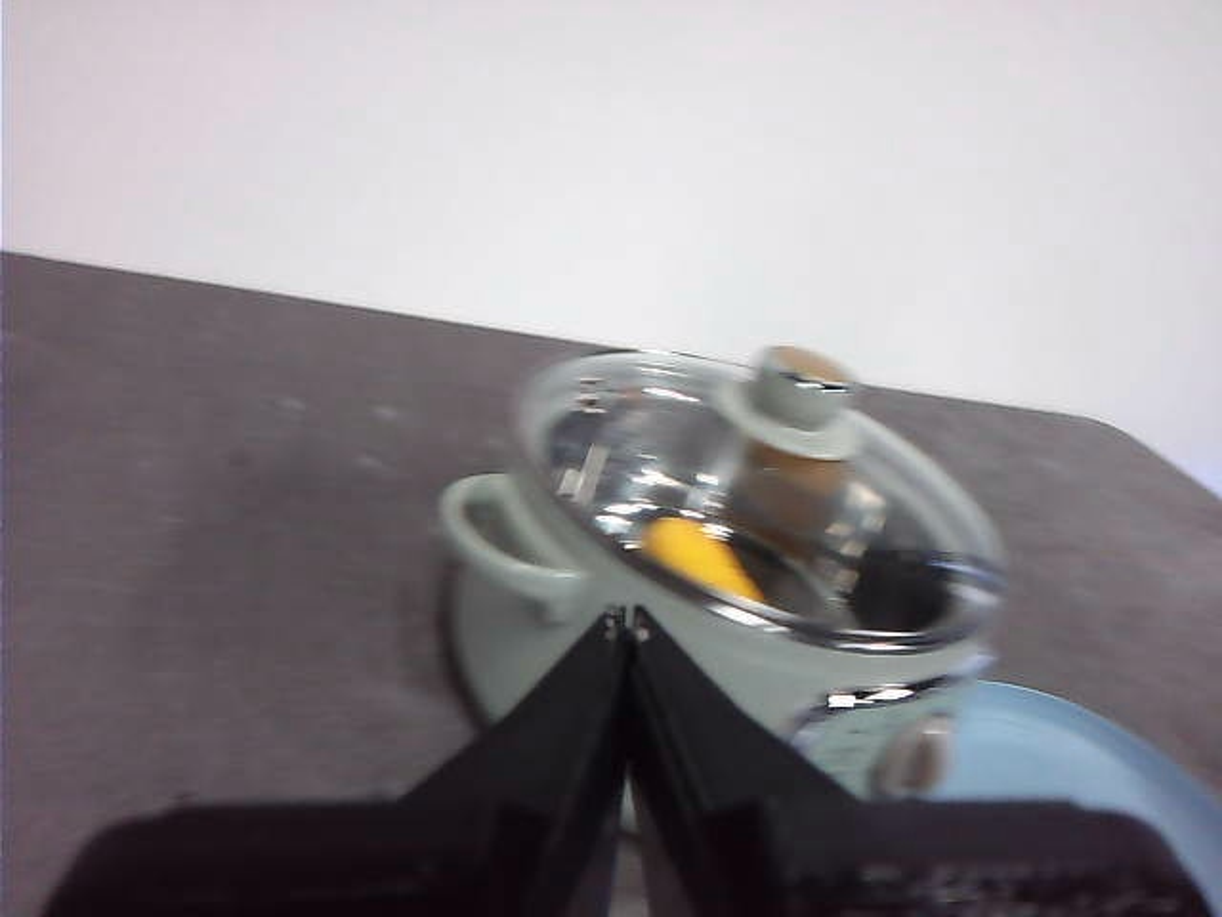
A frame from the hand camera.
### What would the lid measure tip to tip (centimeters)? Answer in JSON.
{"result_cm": 23}

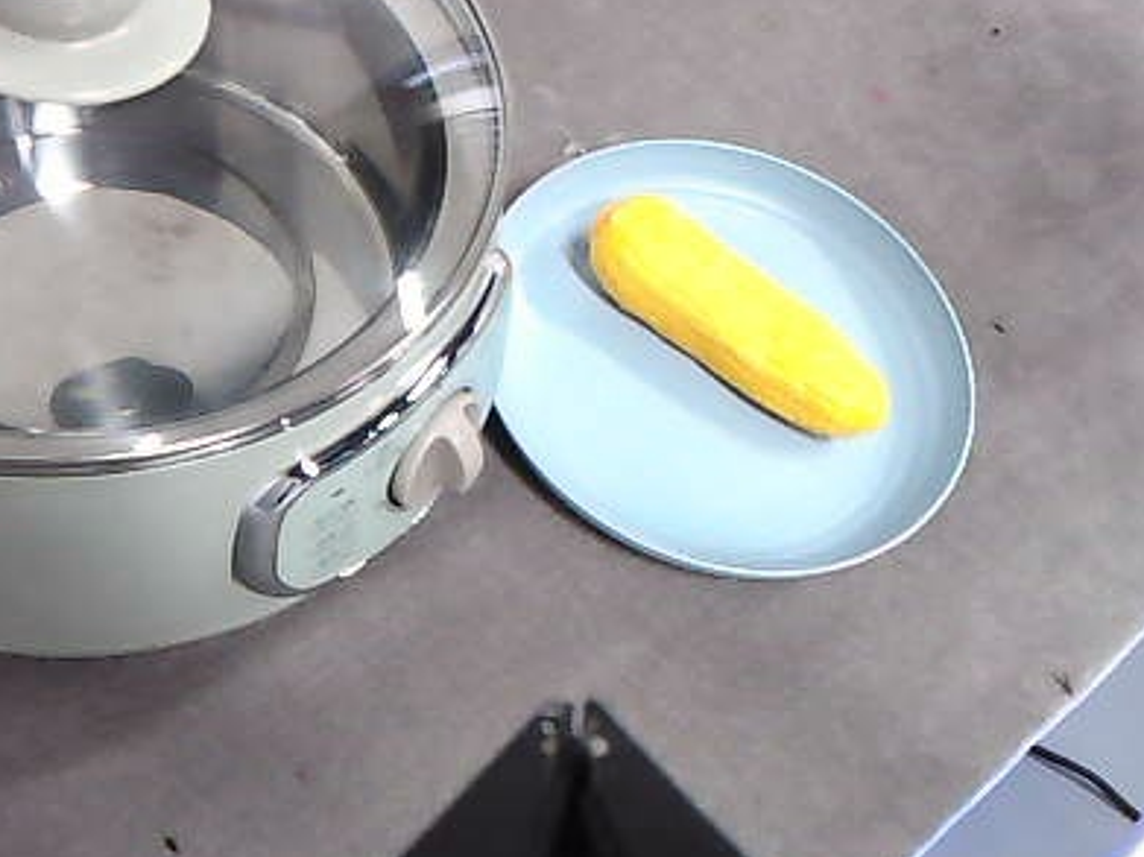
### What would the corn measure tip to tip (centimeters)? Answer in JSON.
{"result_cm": 13}

